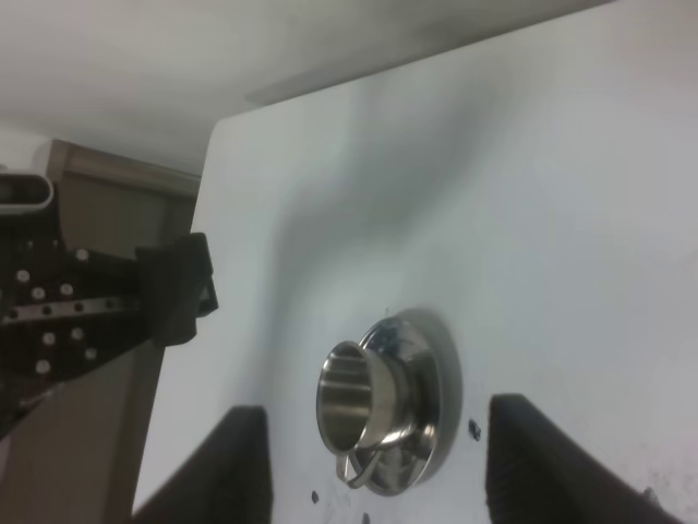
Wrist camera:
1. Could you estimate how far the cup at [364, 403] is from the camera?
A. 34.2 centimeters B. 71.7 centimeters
A.
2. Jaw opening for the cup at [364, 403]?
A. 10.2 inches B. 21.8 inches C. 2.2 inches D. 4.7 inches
C.
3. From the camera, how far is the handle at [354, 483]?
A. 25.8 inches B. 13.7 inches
B.
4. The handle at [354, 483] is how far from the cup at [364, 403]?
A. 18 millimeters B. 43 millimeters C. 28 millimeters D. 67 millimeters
B.
